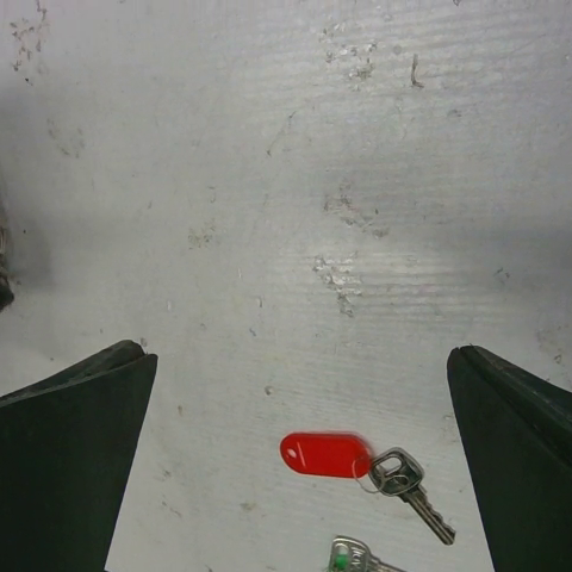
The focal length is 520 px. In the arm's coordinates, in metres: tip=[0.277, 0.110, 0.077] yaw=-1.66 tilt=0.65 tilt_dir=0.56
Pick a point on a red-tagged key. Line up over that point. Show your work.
Red-tagged key: pixel (317, 453)
Spot straight below the gripper: (375, 270)
Offset right in the image ≈ -0.023 m
Offset up in the image ≈ -0.096 m
Image right, in the arm's axes = (cos(yaw), sin(yaw)) = (cos(-1.66), sin(-1.66)) = (-0.089, -0.996)
Image up, in the arm's axes = (-sin(yaw), cos(yaw)) = (0.996, -0.089)
Move = offset right × image right + offset up × image up = -0.023 × (-0.089, -0.996) + (-0.096) × (0.996, -0.089) = (-0.094, 0.031) m
Goal = tip + move = (0.277, 0.110) + (-0.094, 0.031) = (0.183, 0.141) m
Distance to move = √((-0.094)² + 0.031²) = 0.099 m
Already lined up (within 0.02 m)? 0.099 ≥ 0.02, so no
